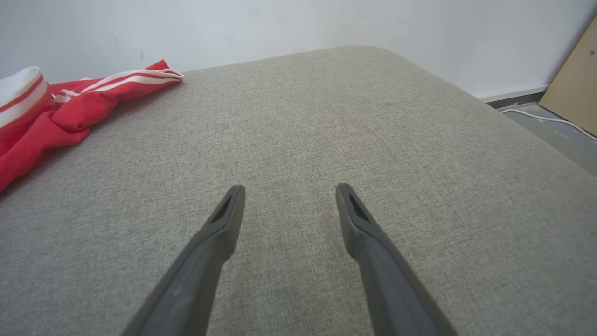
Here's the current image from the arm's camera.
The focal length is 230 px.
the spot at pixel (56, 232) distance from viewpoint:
140mm
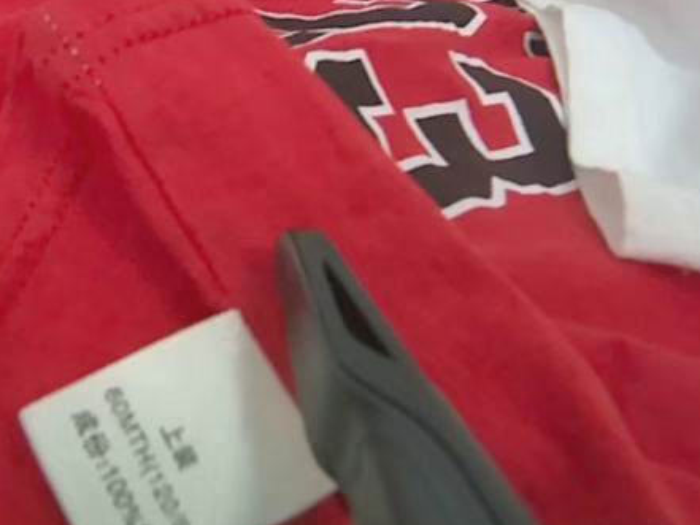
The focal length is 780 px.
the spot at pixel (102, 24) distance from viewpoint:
113mm
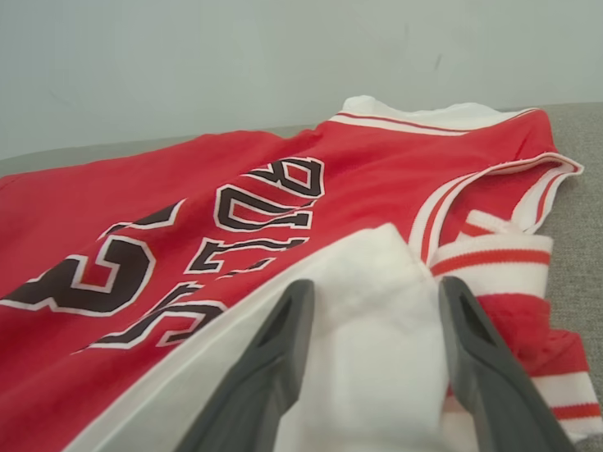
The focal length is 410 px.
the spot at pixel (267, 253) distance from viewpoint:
205mm
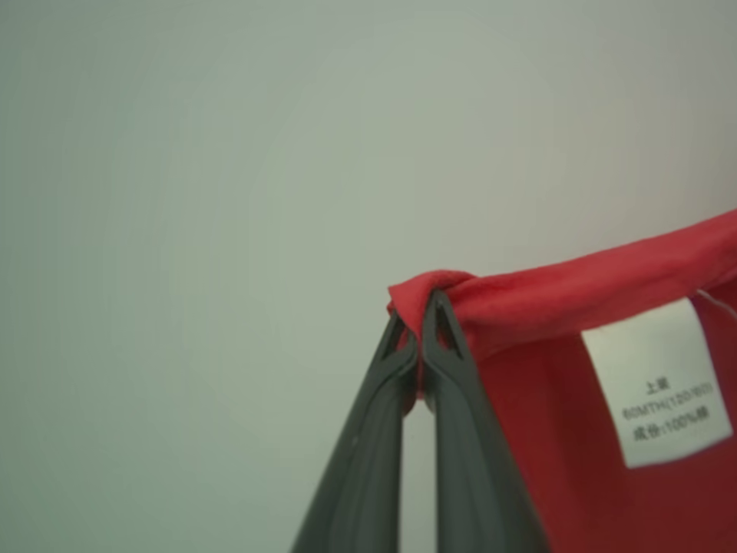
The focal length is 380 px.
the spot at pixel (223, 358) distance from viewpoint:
374mm
